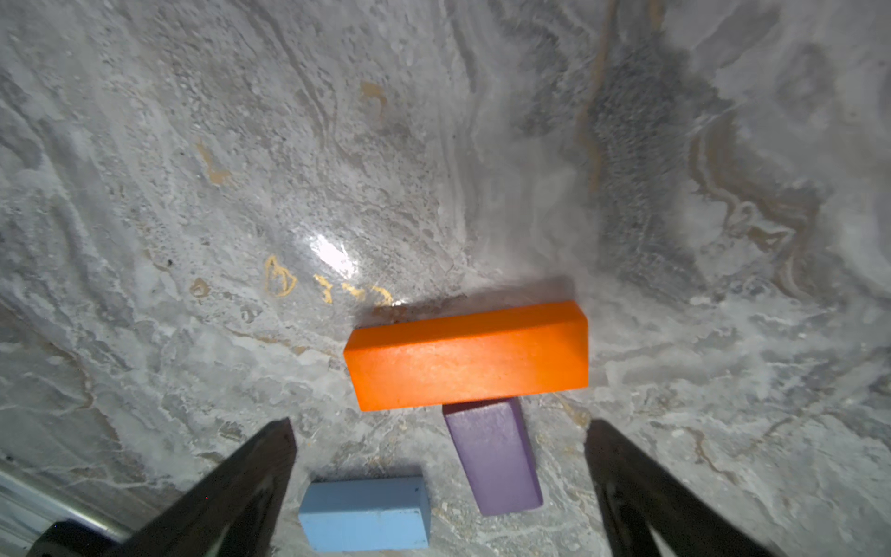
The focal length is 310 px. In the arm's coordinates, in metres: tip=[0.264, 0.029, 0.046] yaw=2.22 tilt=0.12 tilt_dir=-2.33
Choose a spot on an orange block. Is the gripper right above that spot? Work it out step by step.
Orange block: pixel (465, 354)
Going straight down, the gripper lands at: (440, 378)
Offset right in the picture ≈ 0.009 m
Offset up in the picture ≈ 0.011 m
Picture right, in the arm's axes = (cos(yaw), sin(yaw)) = (cos(2.22), sin(2.22)) = (-0.605, 0.797)
Picture up, in the arm's axes = (-sin(yaw), cos(yaw)) = (-0.797, -0.605)
Move = offset right × picture right + offset up × picture up = 0.009 × (-0.605, 0.797) + 0.011 × (-0.797, -0.605) = (-0.014, 0.001) m
Goal = tip + move = (0.264, 0.029) + (-0.014, 0.001) = (0.250, 0.030) m
Distance to move = √((-0.014)² + 0.001²) = 0.014 m
Lined up (within 0.02 m)? 0.014 < 0.02, so yes
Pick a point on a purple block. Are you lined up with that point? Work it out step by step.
Purple block: pixel (492, 458)
Going straight down, the gripper lands at: (440, 378)
Offset right in the picture ≈ 0.022 m
Offset up in the picture ≈ -0.039 m
Picture right, in the arm's axes = (cos(yaw), sin(yaw)) = (cos(2.22), sin(2.22)) = (-0.605, 0.797)
Picture up, in the arm's axes = (-sin(yaw), cos(yaw)) = (-0.797, -0.605)
Move = offset right × picture right + offset up × picture up = 0.022 × (-0.605, 0.797) + (-0.039) × (-0.797, -0.605) = (0.018, 0.041) m
Goal = tip + move = (0.264, 0.029) + (0.018, 0.041) = (0.282, 0.070) m
Distance to move = √(0.018² + 0.041²) = 0.045 m
Lined up (within 0.02 m)? 0.045 ≥ 0.02, so no
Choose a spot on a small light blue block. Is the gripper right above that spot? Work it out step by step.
Small light blue block: pixel (364, 514)
Going straight down, the gripper lands at: (440, 378)
Offset right in the picture ≈ -0.038 m
Offset up in the picture ≈ -0.078 m
Picture right, in the arm's axes = (cos(yaw), sin(yaw)) = (cos(2.22), sin(2.22)) = (-0.605, 0.797)
Picture up, in the arm's axes = (-sin(yaw), cos(yaw)) = (-0.797, -0.605)
Move = offset right × picture right + offset up × picture up = -0.038 × (-0.605, 0.797) + (-0.078) × (-0.797, -0.605) = (0.085, 0.017) m
Goal = tip + move = (0.264, 0.029) + (0.085, 0.017) = (0.349, 0.046) m
Distance to move = √(0.085² + 0.017²) = 0.087 m
Lined up (within 0.02 m)? 0.087 ≥ 0.02, so no
